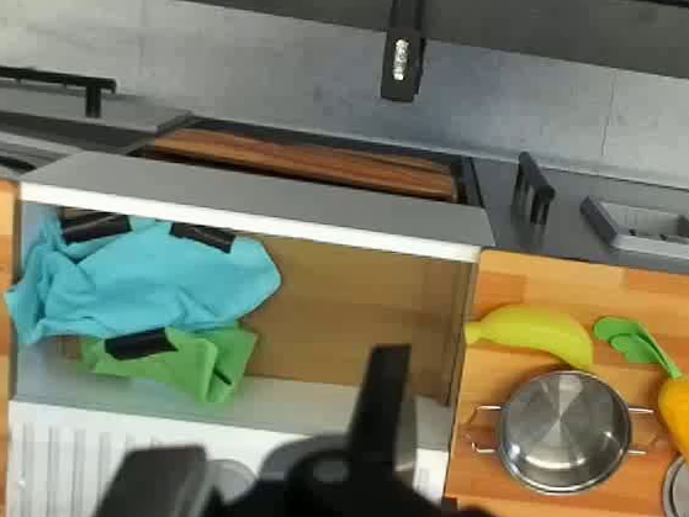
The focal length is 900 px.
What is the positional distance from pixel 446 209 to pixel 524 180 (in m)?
0.16

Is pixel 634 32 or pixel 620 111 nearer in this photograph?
pixel 634 32

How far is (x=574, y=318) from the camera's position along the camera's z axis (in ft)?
2.17

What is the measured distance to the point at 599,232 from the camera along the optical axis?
2.530ft

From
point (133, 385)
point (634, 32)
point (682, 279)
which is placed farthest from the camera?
point (133, 385)

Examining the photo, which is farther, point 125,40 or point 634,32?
point 125,40

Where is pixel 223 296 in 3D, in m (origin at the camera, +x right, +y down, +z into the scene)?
(-0.093, 0.031, 0.751)

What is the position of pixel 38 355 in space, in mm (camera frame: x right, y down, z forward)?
(-237, 78, 775)

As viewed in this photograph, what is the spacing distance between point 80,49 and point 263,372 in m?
0.64

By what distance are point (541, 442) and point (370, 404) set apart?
57.8cm

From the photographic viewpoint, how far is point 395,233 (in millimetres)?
687

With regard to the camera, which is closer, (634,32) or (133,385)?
(634,32)

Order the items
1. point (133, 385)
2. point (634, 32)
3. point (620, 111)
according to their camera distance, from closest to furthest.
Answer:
point (634, 32) < point (133, 385) < point (620, 111)

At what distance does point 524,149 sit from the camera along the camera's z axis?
4.029 ft

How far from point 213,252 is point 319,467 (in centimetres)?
65.0

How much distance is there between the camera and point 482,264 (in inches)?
26.00

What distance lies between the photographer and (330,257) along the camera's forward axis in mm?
779

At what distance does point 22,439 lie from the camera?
2.421 ft

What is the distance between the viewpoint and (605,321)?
0.66 meters

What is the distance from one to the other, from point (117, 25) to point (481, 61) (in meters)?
0.47

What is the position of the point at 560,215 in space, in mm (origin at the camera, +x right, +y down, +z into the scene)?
(206, -42, 846)

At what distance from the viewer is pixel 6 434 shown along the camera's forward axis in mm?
748

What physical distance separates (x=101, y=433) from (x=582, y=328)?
0.37m
